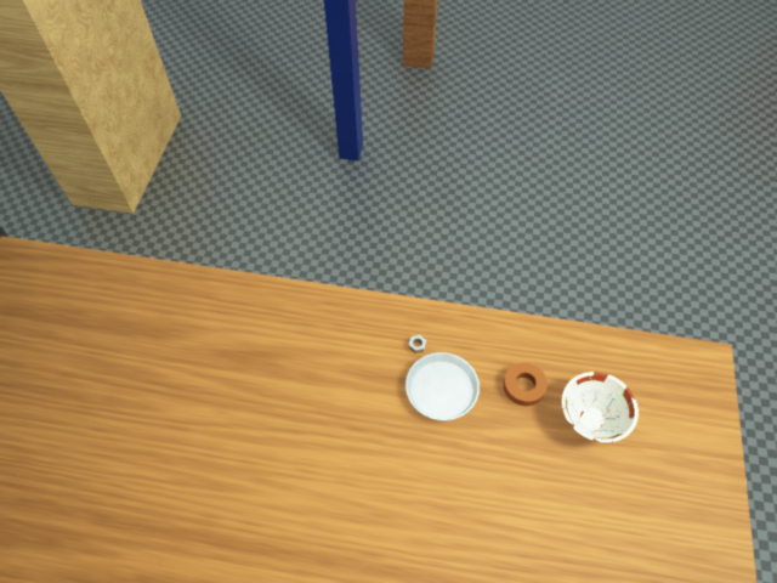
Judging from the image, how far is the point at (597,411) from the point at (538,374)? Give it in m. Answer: 0.106 meters
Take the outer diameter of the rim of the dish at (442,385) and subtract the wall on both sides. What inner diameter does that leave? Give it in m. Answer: 0.111 meters
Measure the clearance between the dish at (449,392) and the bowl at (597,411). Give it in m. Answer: 0.127 meters
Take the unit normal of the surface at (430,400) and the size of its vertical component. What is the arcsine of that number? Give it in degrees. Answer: 90°
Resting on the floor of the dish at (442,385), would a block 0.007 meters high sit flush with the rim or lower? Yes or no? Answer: yes
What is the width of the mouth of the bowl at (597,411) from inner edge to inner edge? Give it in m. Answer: 0.103 meters
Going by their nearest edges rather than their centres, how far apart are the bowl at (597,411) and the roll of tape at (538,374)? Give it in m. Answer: 0.037 meters
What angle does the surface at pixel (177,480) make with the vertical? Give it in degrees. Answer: 90°
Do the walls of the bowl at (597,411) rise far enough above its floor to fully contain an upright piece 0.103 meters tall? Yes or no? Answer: no
